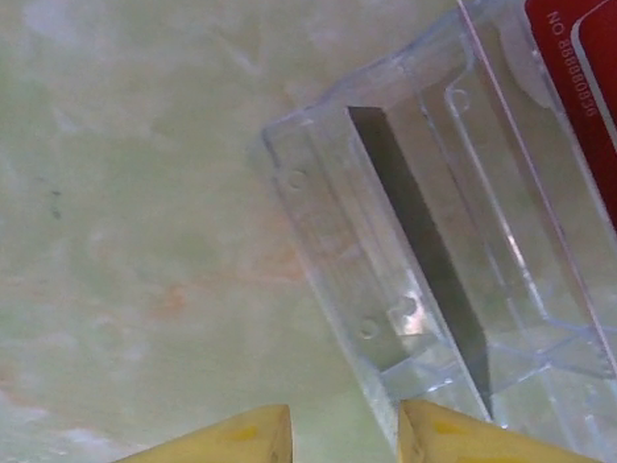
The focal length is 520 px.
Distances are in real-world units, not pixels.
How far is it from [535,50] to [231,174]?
10.9 cm

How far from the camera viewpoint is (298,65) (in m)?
0.19

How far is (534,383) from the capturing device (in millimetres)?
203

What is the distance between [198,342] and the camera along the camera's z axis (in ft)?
0.63

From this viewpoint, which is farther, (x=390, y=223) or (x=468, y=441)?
(x=390, y=223)

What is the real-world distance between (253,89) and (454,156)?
8.0 centimetres

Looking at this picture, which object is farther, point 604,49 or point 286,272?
point 286,272

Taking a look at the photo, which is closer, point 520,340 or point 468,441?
point 468,441

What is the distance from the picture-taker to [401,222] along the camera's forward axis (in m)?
0.20

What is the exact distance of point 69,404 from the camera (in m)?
0.19

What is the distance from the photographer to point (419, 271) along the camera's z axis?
19.7 cm

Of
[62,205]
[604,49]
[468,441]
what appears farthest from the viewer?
[62,205]

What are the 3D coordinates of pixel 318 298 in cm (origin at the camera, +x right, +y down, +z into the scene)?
(0.4, 2.5, 19.4)

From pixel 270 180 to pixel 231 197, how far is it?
0.02 m

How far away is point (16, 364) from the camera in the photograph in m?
0.19

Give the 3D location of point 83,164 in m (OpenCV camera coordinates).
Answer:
(-0.079, -0.024, 0.185)

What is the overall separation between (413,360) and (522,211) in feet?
0.24

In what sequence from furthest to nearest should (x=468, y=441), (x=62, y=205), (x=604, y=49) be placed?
(x=62, y=205), (x=604, y=49), (x=468, y=441)

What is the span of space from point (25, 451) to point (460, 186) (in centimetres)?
18.6

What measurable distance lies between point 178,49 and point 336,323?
11.6cm

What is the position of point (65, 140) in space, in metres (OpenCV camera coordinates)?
(-0.085, -0.032, 0.184)

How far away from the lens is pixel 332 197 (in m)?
0.19

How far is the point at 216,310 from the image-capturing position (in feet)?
0.63
